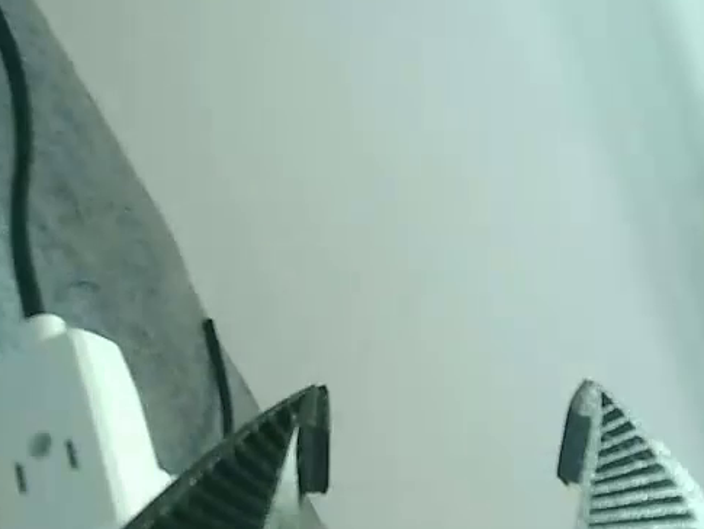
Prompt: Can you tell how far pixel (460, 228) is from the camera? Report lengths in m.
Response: Approximately 0.314 m.

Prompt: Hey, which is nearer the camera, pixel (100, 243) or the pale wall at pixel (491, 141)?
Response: Pixel (100, 243).

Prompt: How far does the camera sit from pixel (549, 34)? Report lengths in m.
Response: Approximately 0.288 m.

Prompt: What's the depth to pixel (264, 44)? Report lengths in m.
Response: Approximately 0.283 m.

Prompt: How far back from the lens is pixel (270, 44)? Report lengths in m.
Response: Approximately 0.284 m.

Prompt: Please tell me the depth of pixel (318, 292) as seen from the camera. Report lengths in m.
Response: Approximately 0.319 m.

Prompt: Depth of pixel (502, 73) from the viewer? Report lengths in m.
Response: Approximately 0.292 m.

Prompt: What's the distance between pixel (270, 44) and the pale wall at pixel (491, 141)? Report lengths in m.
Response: Approximately 0.107 m.

